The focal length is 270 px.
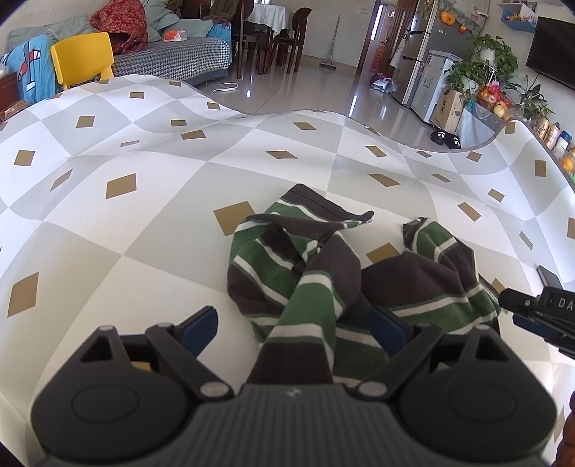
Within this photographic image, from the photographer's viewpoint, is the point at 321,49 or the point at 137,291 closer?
the point at 137,291

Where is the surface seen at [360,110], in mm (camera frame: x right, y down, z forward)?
(572, -1170, 2017)

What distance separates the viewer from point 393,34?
10.195 ft

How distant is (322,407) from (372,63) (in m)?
5.173

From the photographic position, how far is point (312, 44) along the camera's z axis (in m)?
3.564

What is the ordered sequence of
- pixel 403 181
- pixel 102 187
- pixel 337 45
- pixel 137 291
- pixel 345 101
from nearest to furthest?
pixel 137 291 < pixel 102 187 < pixel 403 181 < pixel 345 101 < pixel 337 45

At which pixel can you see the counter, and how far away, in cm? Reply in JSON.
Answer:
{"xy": [108, 252], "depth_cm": 22.1}

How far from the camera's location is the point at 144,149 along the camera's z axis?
1.220 feet

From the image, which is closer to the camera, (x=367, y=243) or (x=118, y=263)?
(x=118, y=263)

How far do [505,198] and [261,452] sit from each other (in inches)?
29.77

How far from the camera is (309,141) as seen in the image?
1.676ft

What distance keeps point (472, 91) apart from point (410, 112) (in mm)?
887

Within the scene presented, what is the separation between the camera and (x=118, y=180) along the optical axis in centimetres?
30.2

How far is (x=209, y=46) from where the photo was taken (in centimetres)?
138.6

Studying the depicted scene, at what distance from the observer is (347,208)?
33.2 centimetres

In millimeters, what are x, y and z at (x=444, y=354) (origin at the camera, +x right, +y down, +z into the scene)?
(54, 38, 80)

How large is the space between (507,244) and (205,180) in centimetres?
49.8

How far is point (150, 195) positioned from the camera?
290 millimetres
